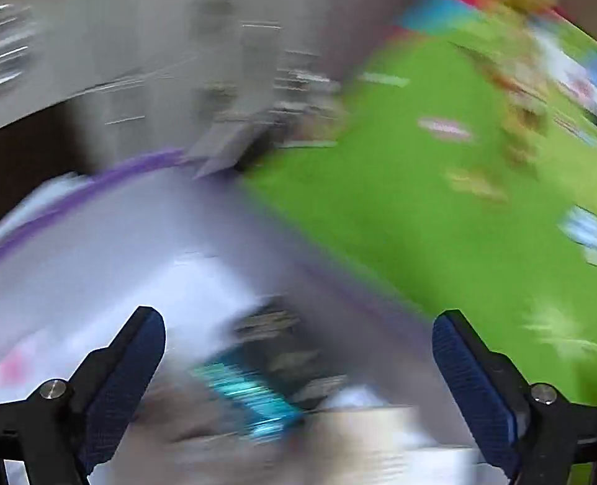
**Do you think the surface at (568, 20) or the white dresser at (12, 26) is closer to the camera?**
The white dresser at (12, 26) is closer to the camera.

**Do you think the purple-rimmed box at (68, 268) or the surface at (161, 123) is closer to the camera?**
The purple-rimmed box at (68, 268) is closer to the camera.

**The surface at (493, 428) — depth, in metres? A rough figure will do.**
0.07m from the camera.

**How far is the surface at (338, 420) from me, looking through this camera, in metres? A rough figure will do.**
About 0.21m.

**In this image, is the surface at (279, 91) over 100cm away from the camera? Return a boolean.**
False

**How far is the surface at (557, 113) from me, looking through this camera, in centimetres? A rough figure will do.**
The depth is 36cm.

